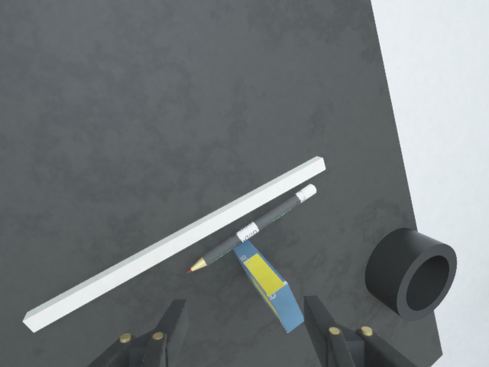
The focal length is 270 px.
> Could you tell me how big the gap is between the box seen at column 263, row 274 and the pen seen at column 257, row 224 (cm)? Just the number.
0.5
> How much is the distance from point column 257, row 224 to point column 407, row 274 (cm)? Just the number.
19.3
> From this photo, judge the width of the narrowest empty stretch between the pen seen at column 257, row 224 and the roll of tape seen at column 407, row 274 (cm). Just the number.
13.9
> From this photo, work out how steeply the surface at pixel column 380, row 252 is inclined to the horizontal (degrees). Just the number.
90
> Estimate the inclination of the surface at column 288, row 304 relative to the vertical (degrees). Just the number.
90
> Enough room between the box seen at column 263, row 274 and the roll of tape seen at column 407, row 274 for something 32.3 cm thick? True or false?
false
